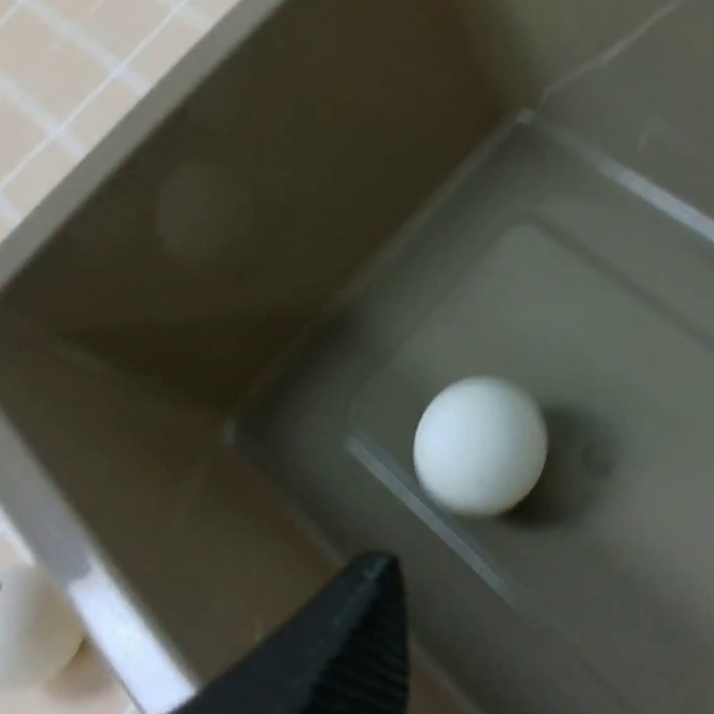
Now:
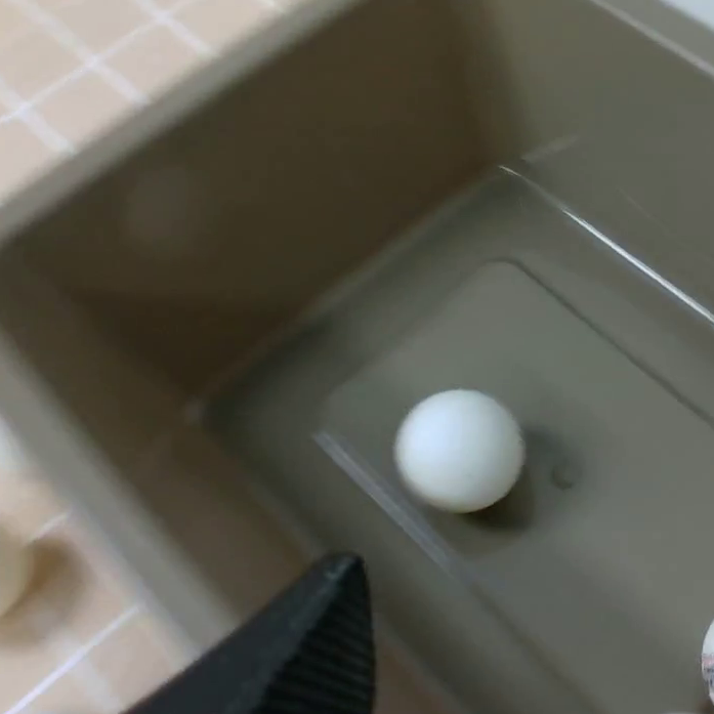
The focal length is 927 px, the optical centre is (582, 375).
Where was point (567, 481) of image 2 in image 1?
[602, 467]
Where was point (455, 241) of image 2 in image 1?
[472, 208]
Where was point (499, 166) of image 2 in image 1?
[513, 115]
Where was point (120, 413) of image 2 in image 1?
[120, 456]
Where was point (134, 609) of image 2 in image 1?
hidden
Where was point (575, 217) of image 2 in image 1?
[598, 159]
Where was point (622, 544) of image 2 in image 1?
[668, 531]
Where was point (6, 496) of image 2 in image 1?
hidden
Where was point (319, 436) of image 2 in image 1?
[350, 442]
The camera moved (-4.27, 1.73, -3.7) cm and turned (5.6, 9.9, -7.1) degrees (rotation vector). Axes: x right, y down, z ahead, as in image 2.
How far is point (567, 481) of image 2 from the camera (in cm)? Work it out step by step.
Match in image 1: (602, 467)
Lens distortion: small
Without the rotation = (602, 467) rotated by (-5.6, -9.9, 7.1) degrees = (422, 553)
Shift in x = 422 - 567 = -145 px
Pixels from centre = 422 - 582 = -160 px
Depth = (focal length * move right - pixels from centre * move ahead) / shift = (927 * (-4.27) - (-160) * (-3.7)) / (-145) = (-3958.29 - 592) / (-145) = -4550.29 / (-145) = 31.4 cm
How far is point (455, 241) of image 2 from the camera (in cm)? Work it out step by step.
Match in image 1: (472, 208)
Lens distortion: small
Without the rotation = (472, 208) rotated by (-5.6, -9.9, 7.1) degrees = (324, 274)
Shift in x = 324 - 455 = -131 px
Pixels from centre = 324 - 582 = -258 px
Depth = (focal length * move right - pixels from centre * move ahead) / shift = (927 * (-4.27) - (-258) * (-3.7)) / (-131) = (-3958.29 - 954.6) / (-131) = -4912.89 / (-131) = 37.5 cm
